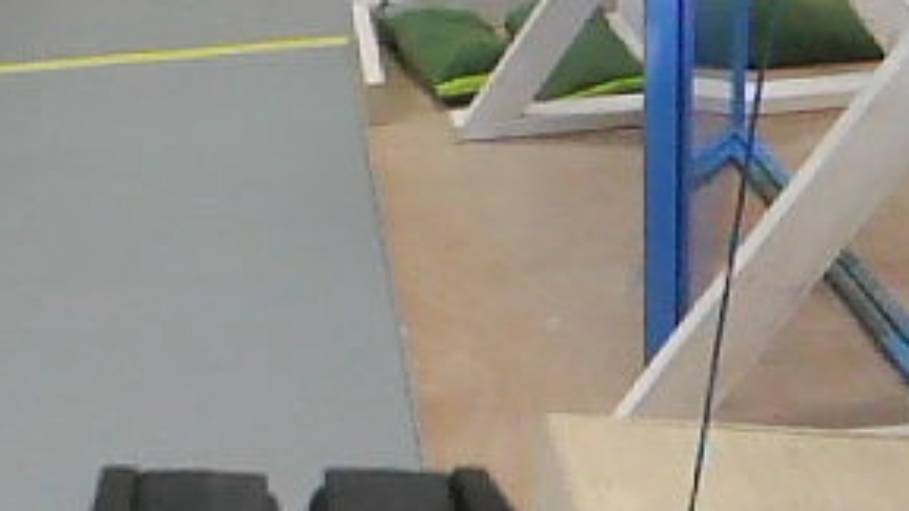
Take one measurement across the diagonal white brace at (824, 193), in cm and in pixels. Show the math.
True span ≈ 8.9 cm
Edges: (796, 171), (863, 223)
Apparent span = √((863 − 796)² + (223 − 171)²) = 85 px
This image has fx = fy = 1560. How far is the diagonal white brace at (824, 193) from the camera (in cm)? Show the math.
Depth = focal length × true span ÷ apparent span = 1560 × 8.9 ÷ 85 = 163.3 cm
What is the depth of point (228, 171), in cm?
273.8
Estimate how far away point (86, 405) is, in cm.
203.0
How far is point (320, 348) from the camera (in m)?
2.118
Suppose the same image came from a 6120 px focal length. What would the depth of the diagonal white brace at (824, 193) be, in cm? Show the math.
Depth = focal length × true span ÷ apparent span = 6120 × 8.9 ÷ 85 = 640.8 cm
